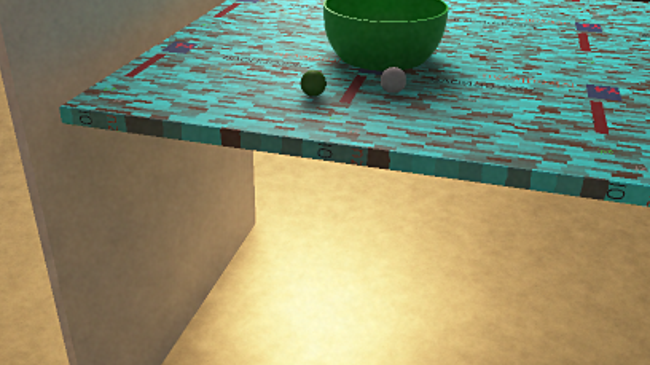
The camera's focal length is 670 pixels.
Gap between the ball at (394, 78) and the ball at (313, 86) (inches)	3.6
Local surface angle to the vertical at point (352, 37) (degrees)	8
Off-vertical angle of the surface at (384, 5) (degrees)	6
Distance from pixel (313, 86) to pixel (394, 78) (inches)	5.3
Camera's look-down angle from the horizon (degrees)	30
